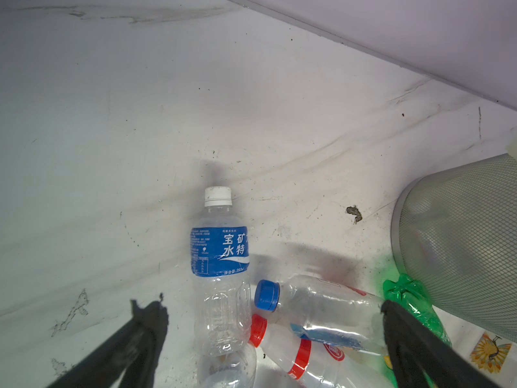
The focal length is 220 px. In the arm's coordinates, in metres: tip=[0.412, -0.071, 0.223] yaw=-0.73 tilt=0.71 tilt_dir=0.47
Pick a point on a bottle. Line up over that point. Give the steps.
Bottle: pixel (220, 255)
Going straight down, the gripper lands at: (237, 267)
Offset right in the image: about -0.018 m
Offset up in the image: about 0.013 m
Image right, in the arm's axes = (cos(yaw), sin(yaw)) = (cos(-0.73), sin(-0.73)) = (0.745, -0.667)
Image up, in the arm's axes = (-sin(yaw), cos(yaw)) = (0.667, 0.745)
Move = offset right * image right + offset up * image up = -0.018 * (0.745, -0.667) + 0.013 * (0.667, 0.745) = (-0.005, 0.022) m
New position = tip + move = (0.412, -0.071) + (-0.005, 0.022) = (0.407, -0.049) m
Distance to move = sqrt((-0.005)^2 + 0.022^2) = 0.023 m
Lined up already (within 0.02 m)? 0.023 >= 0.02, so no
